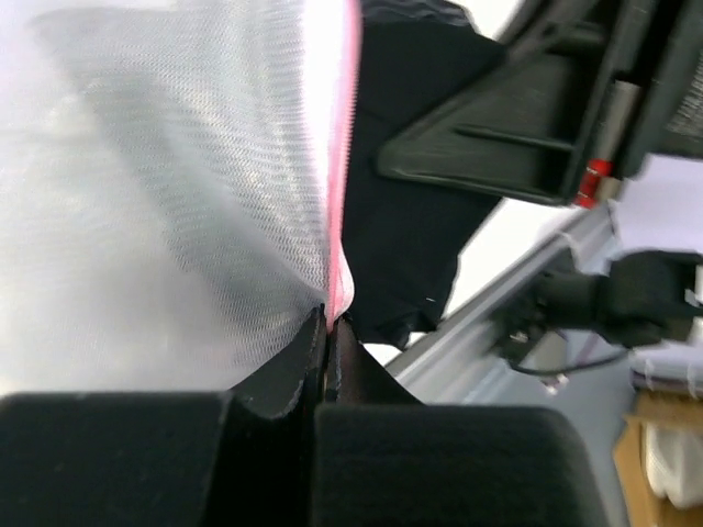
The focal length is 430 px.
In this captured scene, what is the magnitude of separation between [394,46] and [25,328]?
0.611 ft

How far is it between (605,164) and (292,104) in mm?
128

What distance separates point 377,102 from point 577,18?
0.077 metres

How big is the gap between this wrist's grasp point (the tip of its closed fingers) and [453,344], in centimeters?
26.5

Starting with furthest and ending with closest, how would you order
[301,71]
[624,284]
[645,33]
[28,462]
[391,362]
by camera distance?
[624,284], [391,362], [645,33], [301,71], [28,462]

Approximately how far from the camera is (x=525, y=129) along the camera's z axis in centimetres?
17.7

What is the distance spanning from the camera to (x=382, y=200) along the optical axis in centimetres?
17.9

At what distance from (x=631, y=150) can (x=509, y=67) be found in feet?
0.189

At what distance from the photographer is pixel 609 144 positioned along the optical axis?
169mm

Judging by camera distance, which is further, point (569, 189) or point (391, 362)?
point (391, 362)

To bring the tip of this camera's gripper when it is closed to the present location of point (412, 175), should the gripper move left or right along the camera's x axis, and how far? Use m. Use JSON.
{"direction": "right", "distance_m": 0.032}

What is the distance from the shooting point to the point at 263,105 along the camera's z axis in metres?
0.133

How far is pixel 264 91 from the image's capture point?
0.436ft

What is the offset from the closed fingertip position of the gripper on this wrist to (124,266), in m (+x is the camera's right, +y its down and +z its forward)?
(-0.086, -0.018, 0.024)

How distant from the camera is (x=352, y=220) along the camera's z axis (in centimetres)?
17.4

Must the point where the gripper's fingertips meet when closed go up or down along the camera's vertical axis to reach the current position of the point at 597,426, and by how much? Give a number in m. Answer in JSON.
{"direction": "down", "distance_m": 0.207}

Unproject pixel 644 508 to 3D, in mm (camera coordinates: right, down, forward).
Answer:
(469, 386, 677)

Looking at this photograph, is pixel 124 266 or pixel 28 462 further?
pixel 124 266

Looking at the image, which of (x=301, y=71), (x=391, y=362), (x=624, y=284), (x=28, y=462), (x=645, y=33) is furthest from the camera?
(x=624, y=284)

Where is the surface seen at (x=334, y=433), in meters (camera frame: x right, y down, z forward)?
(-0.001, 0.012, 0.032)

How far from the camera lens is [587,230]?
23.82 inches

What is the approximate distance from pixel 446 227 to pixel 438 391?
224 mm

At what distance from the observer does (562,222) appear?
1.827 ft

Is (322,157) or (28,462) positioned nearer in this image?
(28,462)

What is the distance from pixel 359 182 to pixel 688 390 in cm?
73.6

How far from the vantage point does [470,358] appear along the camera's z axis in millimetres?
405

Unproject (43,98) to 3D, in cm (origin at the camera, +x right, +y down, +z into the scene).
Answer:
(-12.6, -6.9, 17.4)
